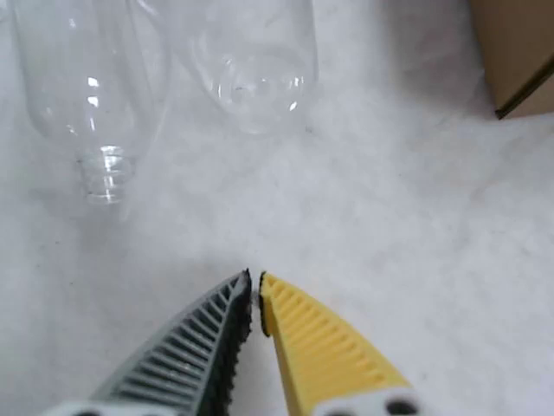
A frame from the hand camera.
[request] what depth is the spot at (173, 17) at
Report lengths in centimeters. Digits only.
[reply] 18.2
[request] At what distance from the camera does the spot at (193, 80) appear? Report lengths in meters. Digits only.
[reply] 0.174
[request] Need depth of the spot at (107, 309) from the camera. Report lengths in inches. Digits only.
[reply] 6.2
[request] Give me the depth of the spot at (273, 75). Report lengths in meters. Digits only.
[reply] 0.170
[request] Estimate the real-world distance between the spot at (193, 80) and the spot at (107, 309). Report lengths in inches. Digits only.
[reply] 4.1
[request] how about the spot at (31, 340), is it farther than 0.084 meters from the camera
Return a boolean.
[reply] true
